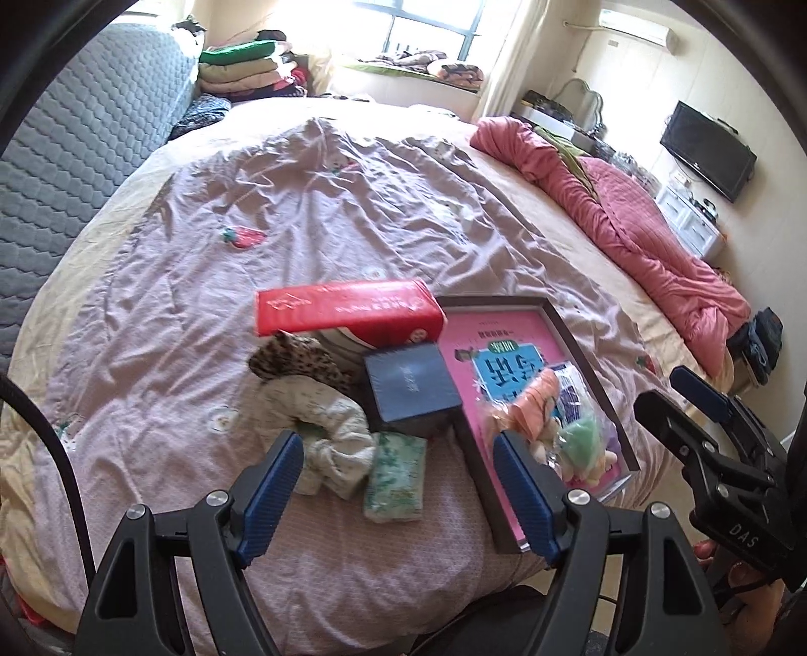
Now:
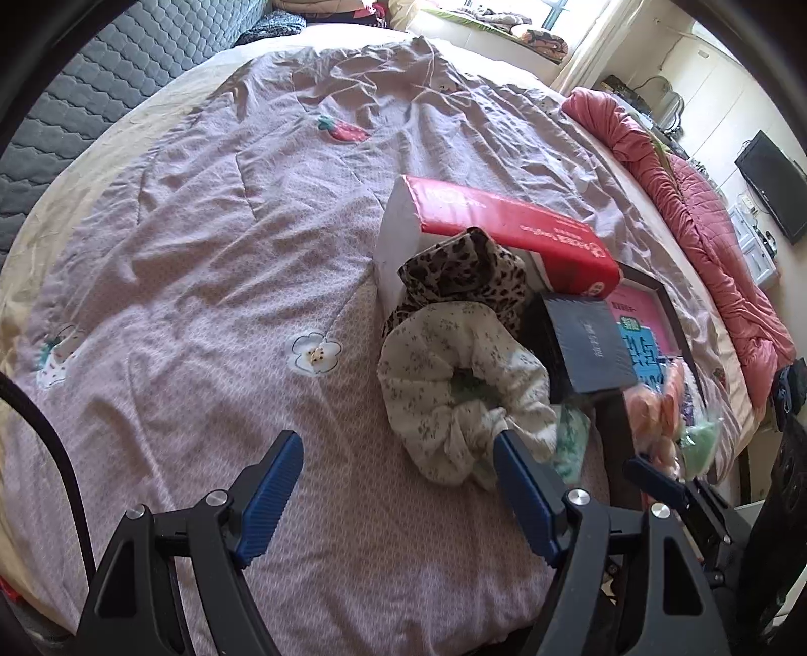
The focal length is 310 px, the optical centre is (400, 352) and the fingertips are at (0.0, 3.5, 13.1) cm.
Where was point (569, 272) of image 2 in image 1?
[383, 332]
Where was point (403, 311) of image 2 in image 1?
[263, 386]
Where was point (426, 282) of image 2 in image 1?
[263, 369]
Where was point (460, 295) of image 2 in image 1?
[286, 371]
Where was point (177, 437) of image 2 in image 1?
[149, 476]
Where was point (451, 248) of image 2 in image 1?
[265, 348]
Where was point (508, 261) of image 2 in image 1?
[303, 346]
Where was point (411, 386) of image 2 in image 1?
[271, 432]
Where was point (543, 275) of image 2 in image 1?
[358, 341]
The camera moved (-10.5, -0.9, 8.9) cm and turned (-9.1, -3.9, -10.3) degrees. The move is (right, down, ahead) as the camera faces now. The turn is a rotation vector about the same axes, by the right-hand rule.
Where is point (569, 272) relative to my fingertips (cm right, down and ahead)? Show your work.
Match in image 1: (383, 332)
Lens distortion: too large to triangulate
Estimated depth ~ 18.4 cm
Right of the camera ~ 11.6 cm
Down from the camera ~ -5.5 cm
Offset = (right, down, depth) - fingertips = (11.6, -5.5, 18.4) - (0.0, 3.5, 13.1) = (11.6, -9.0, 5.3) cm
Between the fingers? no
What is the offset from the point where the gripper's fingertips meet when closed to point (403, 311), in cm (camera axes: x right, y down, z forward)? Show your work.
Match in image 1: (263, 386)
Lens distortion: too large to triangulate
Estimated depth ~ 17.1 cm
Right of the camera = (x - centre x) * depth / focal length = (403 - 400) * 17.1 / 310 = 0.2 cm
Down from the camera = (y - centre y) * depth / focal length = (311 - 352) * 17.1 / 310 = -2.3 cm
Offset = (right, down, depth) - fingertips = (0.2, -2.3, 17.1) - (0.0, 3.5, 13.1) = (0.2, -5.8, 4.0) cm
Between the fingers? no
